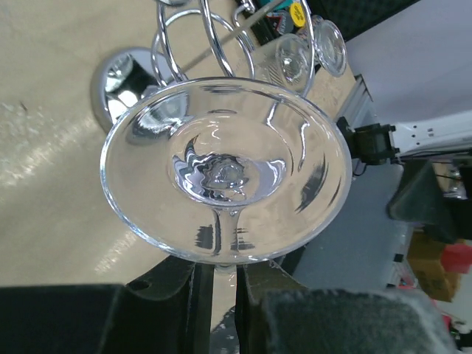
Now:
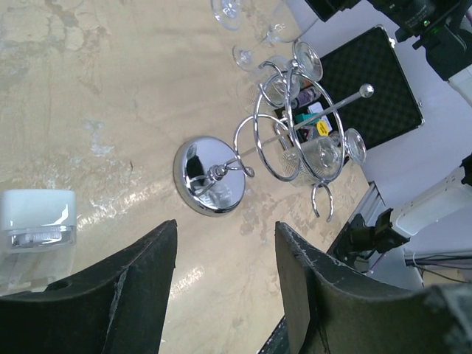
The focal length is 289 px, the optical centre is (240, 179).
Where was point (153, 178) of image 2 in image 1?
[64, 120]
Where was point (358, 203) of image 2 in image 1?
[341, 104]
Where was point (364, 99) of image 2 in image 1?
out of view
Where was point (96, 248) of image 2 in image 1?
[1, 227]
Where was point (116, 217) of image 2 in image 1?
[19, 182]
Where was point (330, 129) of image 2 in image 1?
[309, 13]
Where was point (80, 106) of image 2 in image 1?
out of view
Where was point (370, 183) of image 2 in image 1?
[357, 77]
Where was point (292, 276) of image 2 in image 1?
on the gripper
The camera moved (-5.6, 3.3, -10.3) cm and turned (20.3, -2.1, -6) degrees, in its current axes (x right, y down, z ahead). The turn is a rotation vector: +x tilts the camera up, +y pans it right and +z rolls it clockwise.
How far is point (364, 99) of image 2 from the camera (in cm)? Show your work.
Same point in image 1: out of view, so can't triangulate
Depth by eye ≈ 81.6 cm
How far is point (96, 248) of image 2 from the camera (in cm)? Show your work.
Same point in image 1: (1, 227)
Lens distortion: small
Corrected for the turn = (1, 227) rotated by (-20.3, 2.1, 6) degrees = (-17, 311)
Parallax in x = -17 - 96 = -113 px
Pixels from centre = -17 - 240 = -257 px
Depth = (focal length · move right - pixels from centre · move ahead) / parallax = (289 · (-5.6) - (-257) · (-10.3)) / (-113) = (-1618.4 - 2647.1) / (-113) = -4265.5 / (-113) = 37.7 cm
